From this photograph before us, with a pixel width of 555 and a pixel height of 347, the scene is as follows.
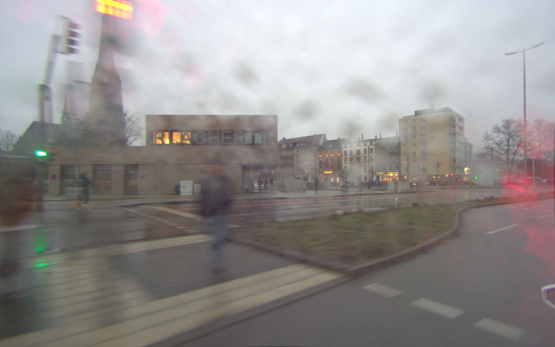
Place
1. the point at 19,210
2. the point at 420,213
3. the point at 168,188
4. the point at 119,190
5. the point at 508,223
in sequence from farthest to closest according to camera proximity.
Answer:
the point at 168,188 → the point at 420,213 → the point at 508,223 → the point at 19,210 → the point at 119,190

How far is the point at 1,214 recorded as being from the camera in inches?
140

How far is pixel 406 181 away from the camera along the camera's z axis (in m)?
35.8

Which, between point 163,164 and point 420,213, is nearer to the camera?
point 420,213

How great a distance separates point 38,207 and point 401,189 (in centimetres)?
3593

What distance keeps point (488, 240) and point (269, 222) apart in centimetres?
567

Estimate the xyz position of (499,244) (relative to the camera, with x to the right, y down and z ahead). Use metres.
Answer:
(5.05, 1.51, 6.53)

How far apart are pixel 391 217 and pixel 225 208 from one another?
7.51m

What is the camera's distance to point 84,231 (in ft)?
44.3

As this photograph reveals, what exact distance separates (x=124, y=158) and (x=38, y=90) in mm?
12979

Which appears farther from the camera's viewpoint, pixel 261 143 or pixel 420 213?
pixel 261 143

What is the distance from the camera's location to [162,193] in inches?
1095

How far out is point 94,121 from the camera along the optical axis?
5.39m

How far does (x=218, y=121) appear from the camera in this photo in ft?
91.8

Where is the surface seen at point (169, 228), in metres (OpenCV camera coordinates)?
(-10.71, 4.96, 27.65)

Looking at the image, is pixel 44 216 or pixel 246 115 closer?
pixel 44 216

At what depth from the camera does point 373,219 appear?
9651 millimetres

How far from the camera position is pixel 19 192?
367 centimetres

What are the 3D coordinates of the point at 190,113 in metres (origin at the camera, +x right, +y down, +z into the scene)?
(-8.73, -5.81, 27.92)

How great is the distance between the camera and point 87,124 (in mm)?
5378

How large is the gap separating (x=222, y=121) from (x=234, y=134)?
1718 millimetres

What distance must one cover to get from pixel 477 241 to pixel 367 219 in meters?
2.97

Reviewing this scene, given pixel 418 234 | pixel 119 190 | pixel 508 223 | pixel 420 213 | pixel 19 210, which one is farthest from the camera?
pixel 420 213
